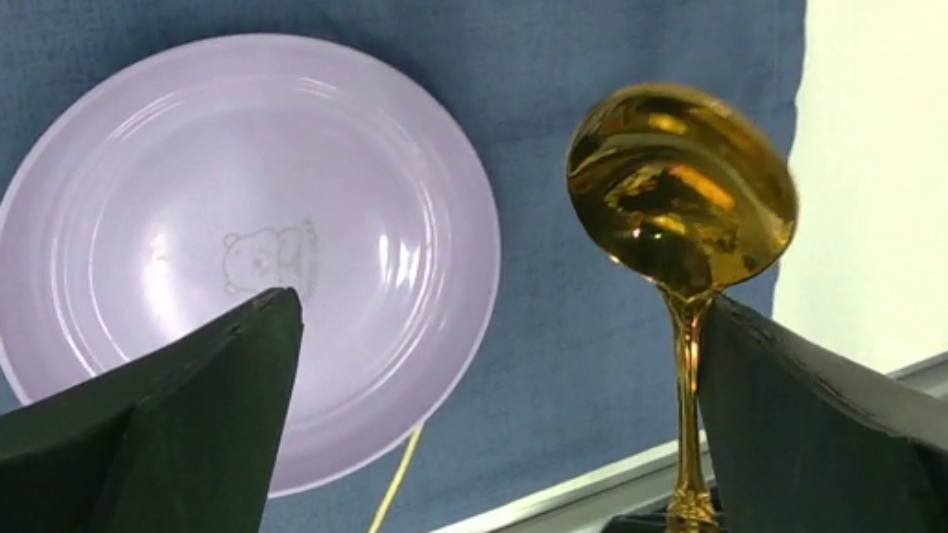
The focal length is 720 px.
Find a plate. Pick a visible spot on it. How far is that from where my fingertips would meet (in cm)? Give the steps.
Where the fingertips would meet: pixel (489, 302), depth ≈ 14.9 cm
Plate: pixel (237, 166), depth ≈ 29.1 cm
Forward = object depth - fingertip depth = 29.1 - 14.9 = 14.2 cm
Right of the fingertips ≈ -10.2 cm
Down from the fingertips ≈ -3.6 cm
Total distance = sqrt(forward^2 + right^2 + down^2) = sqrt(14.2^2 + (-10.2)^2 + (-3.6)^2) = 17.9 cm
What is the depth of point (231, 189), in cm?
29.3
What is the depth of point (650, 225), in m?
0.145
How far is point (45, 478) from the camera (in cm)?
6.6
